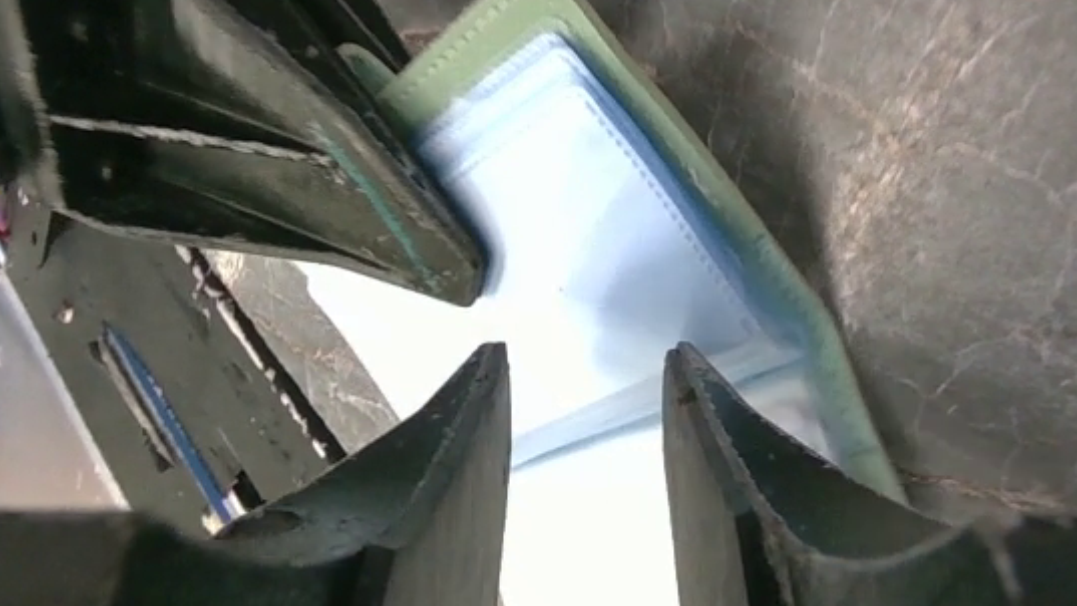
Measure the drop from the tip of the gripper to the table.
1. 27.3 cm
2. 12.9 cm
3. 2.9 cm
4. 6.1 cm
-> 3
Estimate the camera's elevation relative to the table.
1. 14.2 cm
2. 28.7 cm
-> 1
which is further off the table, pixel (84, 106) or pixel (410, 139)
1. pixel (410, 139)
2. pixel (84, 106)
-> 2
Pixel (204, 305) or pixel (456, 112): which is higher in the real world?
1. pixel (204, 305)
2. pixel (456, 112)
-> 2
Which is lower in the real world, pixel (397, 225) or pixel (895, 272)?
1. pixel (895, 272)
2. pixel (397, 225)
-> 1
